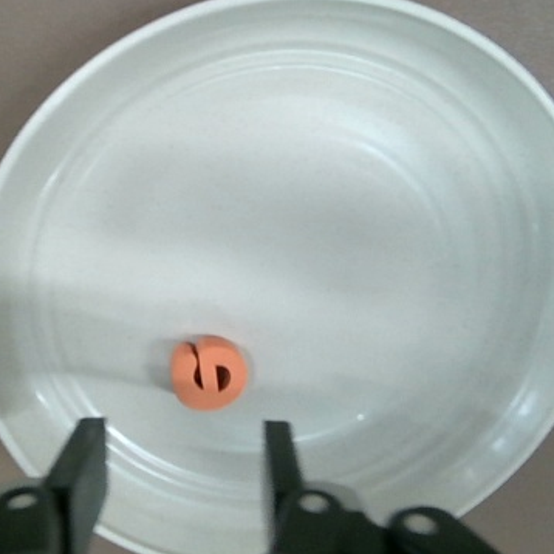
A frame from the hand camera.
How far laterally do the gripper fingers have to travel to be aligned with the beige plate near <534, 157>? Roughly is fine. right by 4 inches
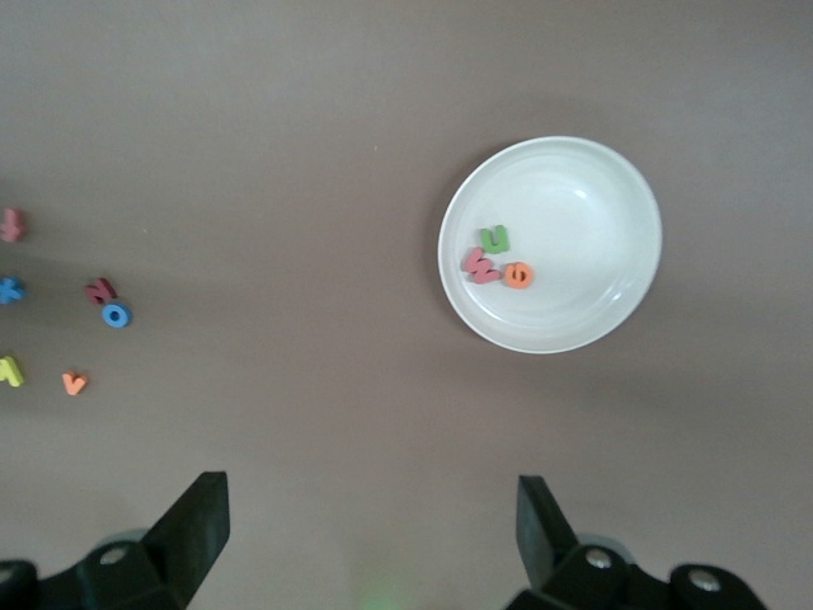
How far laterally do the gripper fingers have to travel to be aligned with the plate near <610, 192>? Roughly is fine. right by 8 inches
